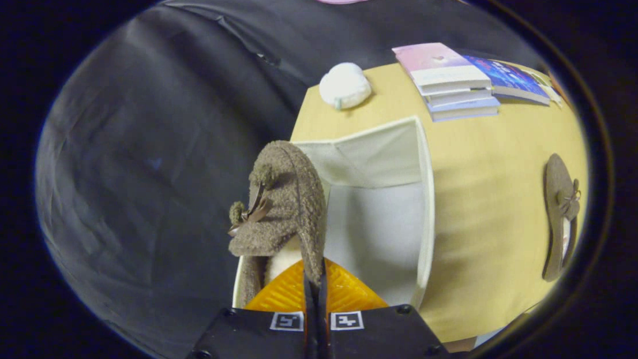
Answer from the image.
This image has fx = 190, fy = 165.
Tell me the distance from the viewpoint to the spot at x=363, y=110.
17.4 inches

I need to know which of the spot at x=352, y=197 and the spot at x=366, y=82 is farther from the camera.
the spot at x=366, y=82

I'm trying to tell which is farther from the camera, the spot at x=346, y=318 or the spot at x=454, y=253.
the spot at x=454, y=253

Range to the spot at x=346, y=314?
2.4 inches

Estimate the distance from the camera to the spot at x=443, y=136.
11.6 inches

